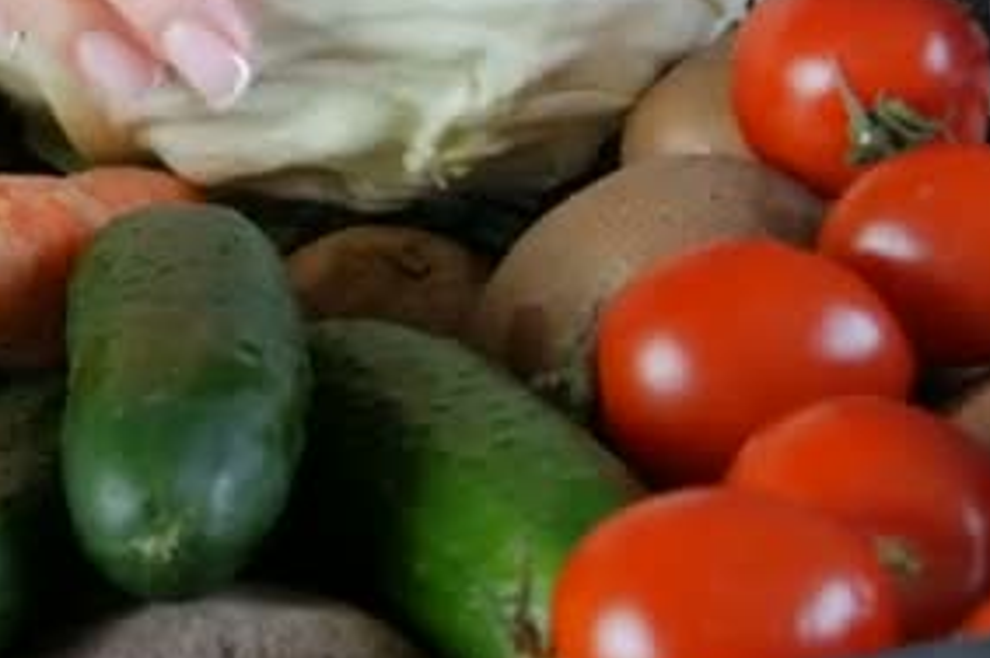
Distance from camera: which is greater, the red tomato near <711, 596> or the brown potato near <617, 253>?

brown potato

